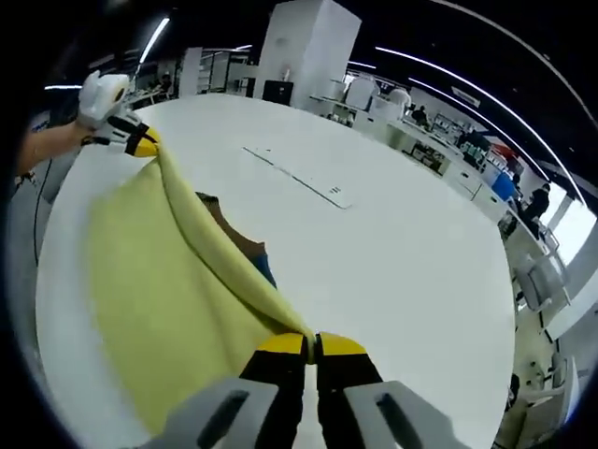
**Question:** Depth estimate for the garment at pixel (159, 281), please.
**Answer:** 14 cm

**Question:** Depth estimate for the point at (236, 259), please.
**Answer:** 14 cm

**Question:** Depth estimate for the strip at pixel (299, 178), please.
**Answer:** 36 cm

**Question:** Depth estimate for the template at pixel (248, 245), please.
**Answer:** 22 cm

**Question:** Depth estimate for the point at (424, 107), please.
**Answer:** 440 cm

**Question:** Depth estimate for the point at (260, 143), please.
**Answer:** 45 cm

